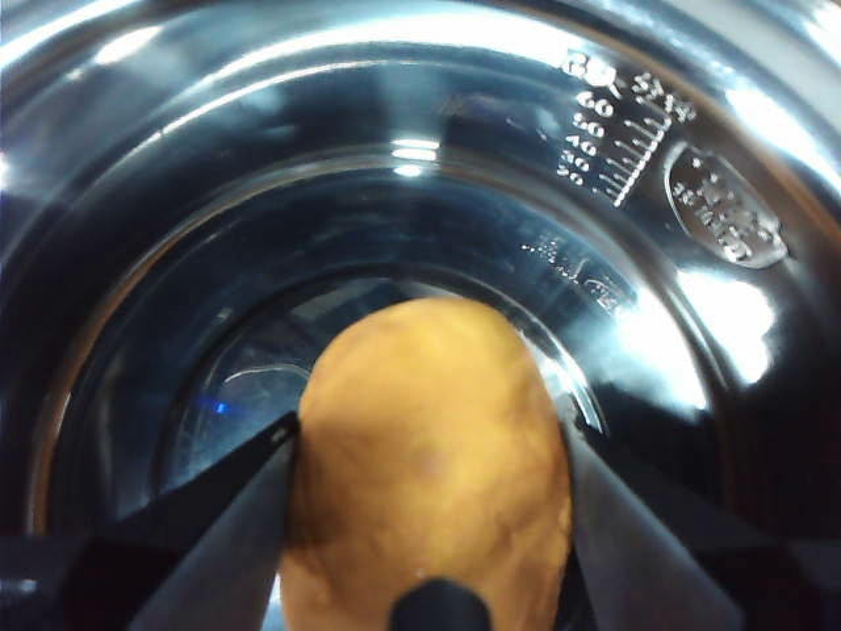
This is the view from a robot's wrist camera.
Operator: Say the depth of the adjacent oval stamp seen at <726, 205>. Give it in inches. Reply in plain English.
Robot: The adjacent oval stamp seen at <726, 205> appears at a camera distance of 4 in.
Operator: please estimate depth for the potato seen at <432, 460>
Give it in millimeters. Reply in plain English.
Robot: The estimated depth of the potato seen at <432, 460> from the camera is 101 mm.
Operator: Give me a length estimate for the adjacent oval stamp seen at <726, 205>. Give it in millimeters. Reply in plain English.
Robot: The true length of the adjacent oval stamp seen at <726, 205>, not its pixel size, is 27 mm.
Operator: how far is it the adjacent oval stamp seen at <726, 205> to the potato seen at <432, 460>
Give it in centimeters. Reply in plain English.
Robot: From the adjacent oval stamp seen at <726, 205> to the potato seen at <432, 460> it is 7 cm.
